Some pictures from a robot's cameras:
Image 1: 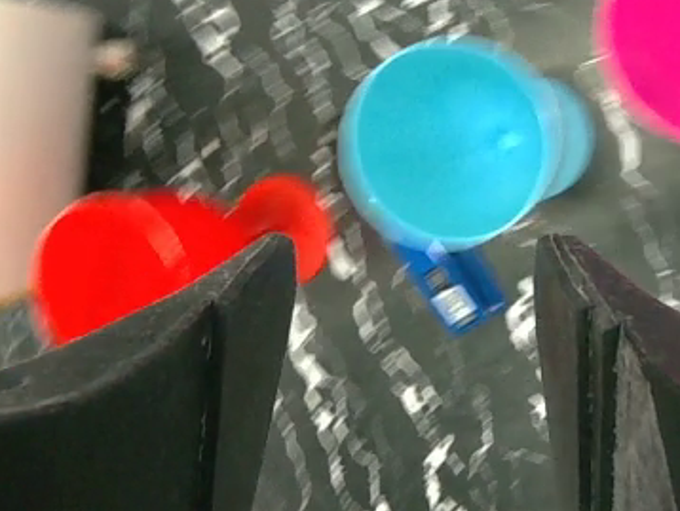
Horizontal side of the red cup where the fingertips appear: right
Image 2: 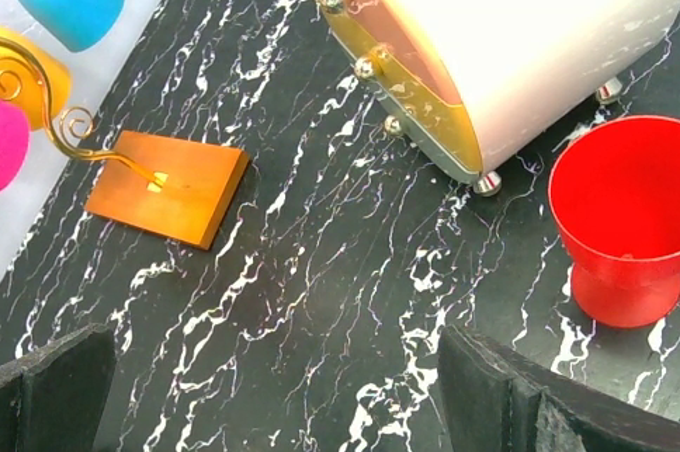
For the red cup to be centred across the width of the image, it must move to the left.
